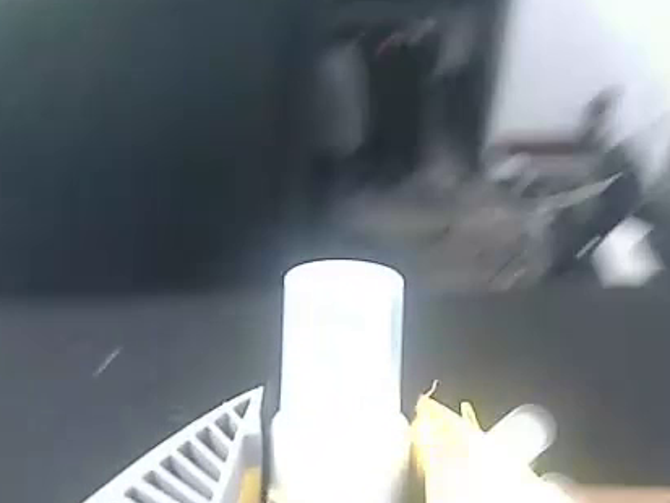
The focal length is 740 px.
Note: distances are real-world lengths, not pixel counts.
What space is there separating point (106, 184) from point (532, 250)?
1168mm

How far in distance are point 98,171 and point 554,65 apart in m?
1.314

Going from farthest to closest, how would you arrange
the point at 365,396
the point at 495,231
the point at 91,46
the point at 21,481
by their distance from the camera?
1. the point at 495,231
2. the point at 91,46
3. the point at 21,481
4. the point at 365,396

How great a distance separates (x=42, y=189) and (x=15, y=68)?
5.29 inches

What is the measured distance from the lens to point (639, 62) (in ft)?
5.176

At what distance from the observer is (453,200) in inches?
73.13

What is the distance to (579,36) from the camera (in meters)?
1.700

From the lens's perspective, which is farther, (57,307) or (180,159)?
(180,159)

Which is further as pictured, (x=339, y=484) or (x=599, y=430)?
(x=599, y=430)

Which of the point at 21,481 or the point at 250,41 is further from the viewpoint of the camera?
the point at 250,41

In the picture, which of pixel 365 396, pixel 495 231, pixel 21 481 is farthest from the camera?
pixel 495 231

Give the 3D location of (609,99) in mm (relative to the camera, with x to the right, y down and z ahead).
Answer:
(653, -361, 1759)

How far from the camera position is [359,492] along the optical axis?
0.114 m

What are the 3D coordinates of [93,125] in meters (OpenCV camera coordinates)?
(-0.231, -0.120, 0.713)

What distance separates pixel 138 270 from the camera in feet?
2.729

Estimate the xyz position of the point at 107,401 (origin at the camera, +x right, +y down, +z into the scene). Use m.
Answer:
(-0.144, 0.095, 0.468)

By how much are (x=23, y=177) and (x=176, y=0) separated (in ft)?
0.818

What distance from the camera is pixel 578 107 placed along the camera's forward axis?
1.798 meters

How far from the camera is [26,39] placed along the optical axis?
647 millimetres

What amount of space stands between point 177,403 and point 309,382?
0.374m

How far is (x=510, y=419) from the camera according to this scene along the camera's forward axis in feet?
1.452

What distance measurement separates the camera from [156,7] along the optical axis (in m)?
0.639

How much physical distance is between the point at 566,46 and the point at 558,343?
4.608 ft
